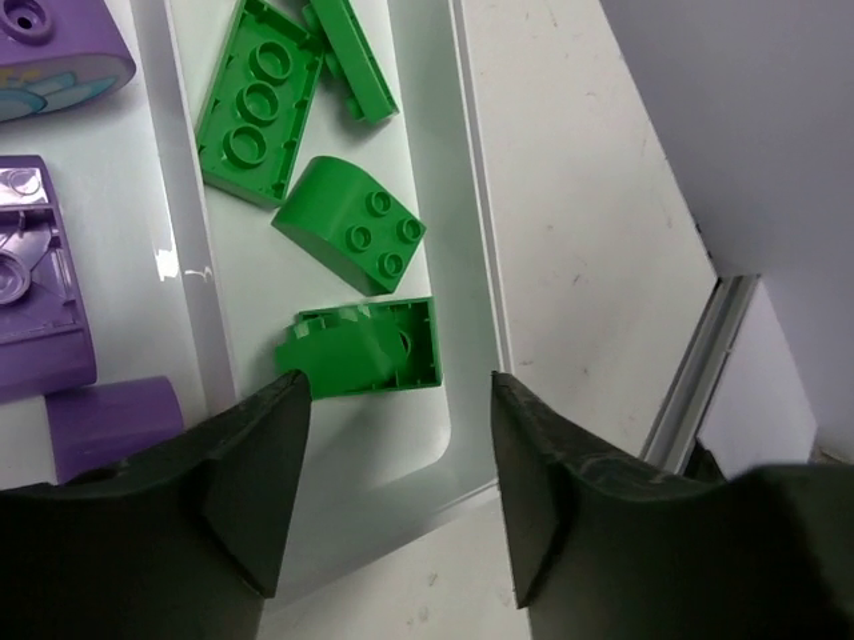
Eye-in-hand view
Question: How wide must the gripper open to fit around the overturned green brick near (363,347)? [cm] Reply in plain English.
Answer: I'd say 3.0 cm.

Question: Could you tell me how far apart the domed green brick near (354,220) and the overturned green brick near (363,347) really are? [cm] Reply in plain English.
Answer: That's roughly 4.8 cm.

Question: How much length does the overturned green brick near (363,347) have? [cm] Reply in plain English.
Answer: I'd say 5.8 cm.

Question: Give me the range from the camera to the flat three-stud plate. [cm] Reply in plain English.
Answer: It's roughly 17.7 cm from the lens.

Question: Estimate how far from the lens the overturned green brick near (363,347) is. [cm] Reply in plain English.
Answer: It's 17.0 cm away.

